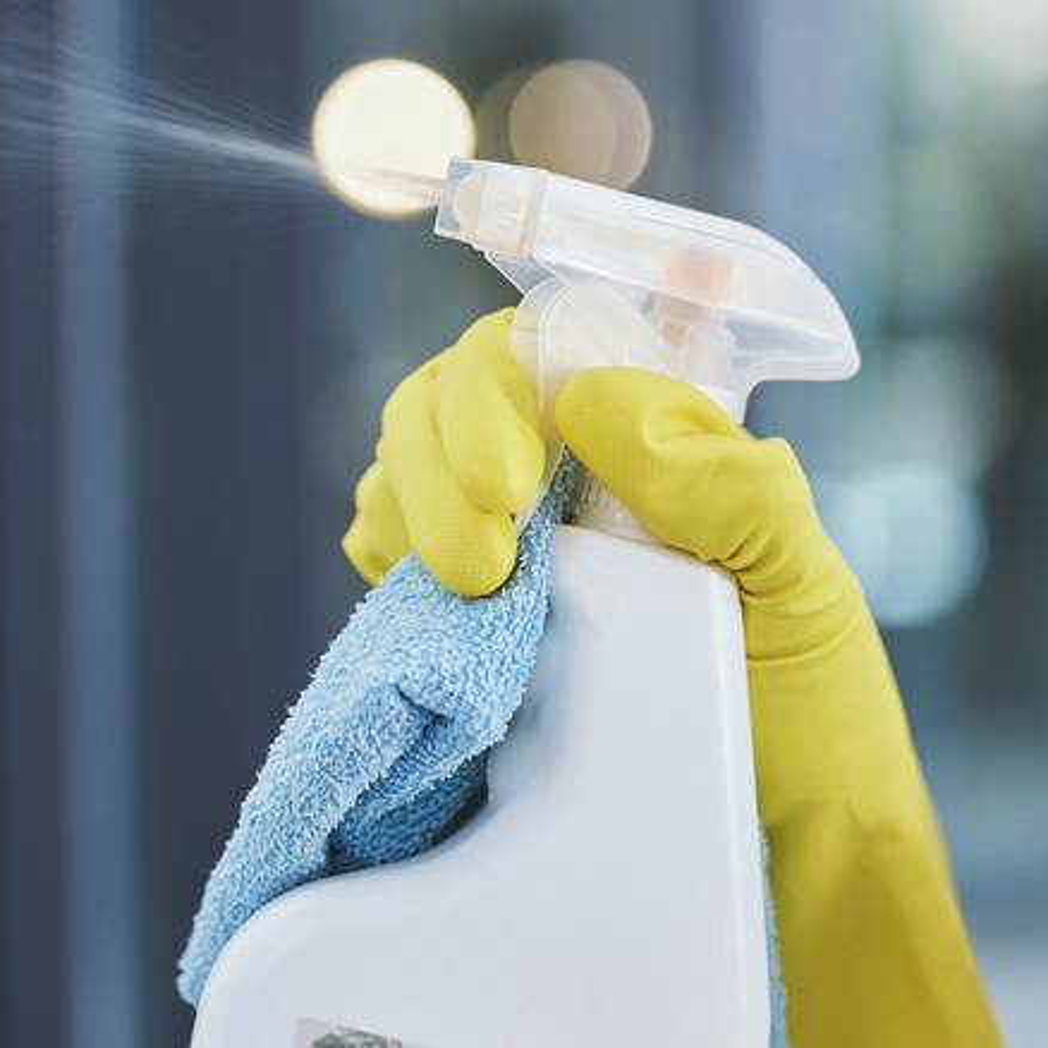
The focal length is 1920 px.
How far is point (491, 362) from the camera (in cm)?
45.7
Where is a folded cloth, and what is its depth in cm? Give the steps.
Pixel: (381, 738)
Endpoints: (180, 991), (568, 470)
Size in the image = √((568 − 180)² + (991 − 470)²) = 650 px
Physical size ≈ 14.8 cm
Depth = focal length × physical size ÷ size in the image = 1920 × 14.8 ÷ 650 = 43.7 cm
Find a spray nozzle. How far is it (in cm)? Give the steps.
Pixel: (642, 285)
Endpoints: (441, 218), (857, 362)
Size in the image = √((857 − 441)² + (362 − 218)²) = 440 px
Physical size ≈ 10.8 cm
Depth = focal length × physical size ÷ size in the image = 1920 × 10.8 ÷ 440 = 47.1 cm
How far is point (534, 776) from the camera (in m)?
0.437
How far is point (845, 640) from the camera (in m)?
0.483
